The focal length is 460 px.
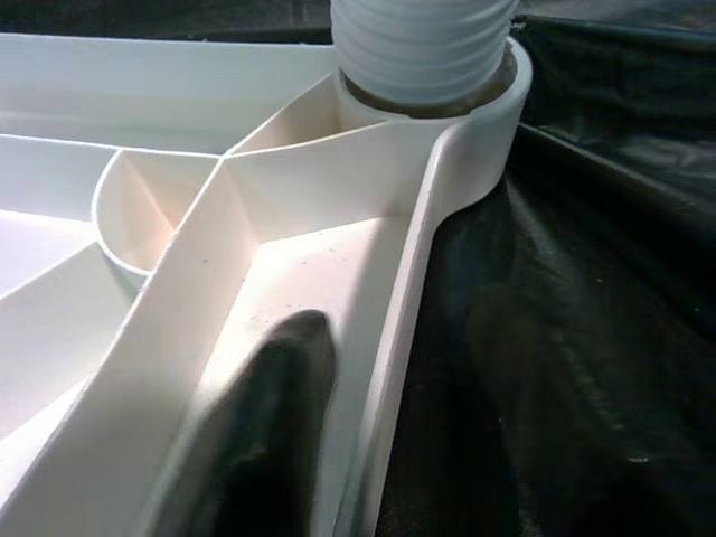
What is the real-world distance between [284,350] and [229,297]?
67mm

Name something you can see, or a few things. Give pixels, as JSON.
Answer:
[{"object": "corner socket", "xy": [492, 122]}]

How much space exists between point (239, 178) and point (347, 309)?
5.2cm

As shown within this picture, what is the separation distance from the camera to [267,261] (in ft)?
0.495

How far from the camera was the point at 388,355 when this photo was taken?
2.79 inches

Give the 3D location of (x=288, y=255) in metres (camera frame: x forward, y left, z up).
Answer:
(0.151, 0.026, 0.004)

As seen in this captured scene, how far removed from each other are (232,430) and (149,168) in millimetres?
108

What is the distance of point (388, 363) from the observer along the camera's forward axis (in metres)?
0.071

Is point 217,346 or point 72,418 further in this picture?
point 217,346

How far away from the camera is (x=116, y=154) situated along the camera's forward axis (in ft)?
0.451

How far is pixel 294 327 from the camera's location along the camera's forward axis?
0.109 m

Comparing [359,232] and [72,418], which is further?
[359,232]

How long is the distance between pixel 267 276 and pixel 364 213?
38mm

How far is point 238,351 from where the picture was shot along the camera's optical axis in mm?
127

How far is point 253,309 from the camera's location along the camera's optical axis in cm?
13.7

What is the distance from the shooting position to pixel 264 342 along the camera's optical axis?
10.4cm

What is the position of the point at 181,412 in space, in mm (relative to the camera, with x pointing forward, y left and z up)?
(117, 48, -38)
